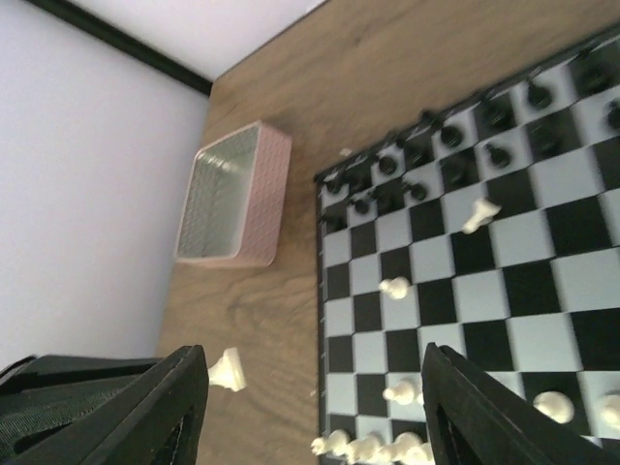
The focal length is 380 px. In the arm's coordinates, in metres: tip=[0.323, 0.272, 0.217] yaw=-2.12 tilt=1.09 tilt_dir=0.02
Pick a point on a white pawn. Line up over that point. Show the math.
White pawn: at (554, 404)
Where the gripper would land: (550, 383)
Error right in the image ≈ 0.002 m
Error up in the image ≈ -0.011 m
Image right, in the arm's axes = (cos(yaw), sin(yaw)) = (cos(-2.12), sin(-2.12)) = (-0.522, -0.853)
Image up, in the arm's axes = (-sin(yaw), cos(yaw)) = (0.853, -0.522)
Move = error right × image right + error up × image up = 0.002 × (-0.522, -0.853) + (-0.011) × (0.853, -0.522) = (-0.010, 0.004) m
New position = tip + move = (0.323, 0.272) + (-0.010, 0.004) = (0.313, 0.276) m
Distance to move = √((-0.010)² + 0.004²) = 0.011 m
Lined up to begin with (within 0.02 m)? 0.011 < 0.02, so yes
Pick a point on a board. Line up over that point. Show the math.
Board: at (519, 294)
Where the gripper would land: (550, 383)
Error right in the image ≈ -0.006 m
Error up in the image ≈ 0.052 m
Image right, in the arm's axes = (cos(yaw), sin(yaw)) = (cos(-2.12), sin(-2.12)) = (-0.522, -0.853)
Image up, in the arm's axes = (-sin(yaw), cos(yaw)) = (0.853, -0.522)
Move = error right × image right + error up × image up = -0.006 × (-0.522, -0.853) + 0.052 × (0.853, -0.522) = (0.047, -0.022) m
New position = tip + move = (0.323, 0.272) + (0.047, -0.022) = (0.370, 0.250) m
Distance to move = √(0.047² + (-0.022)²) = 0.052 m
Lined up to begin with (within 0.02 m)? 0.052 ≥ 0.02, so no
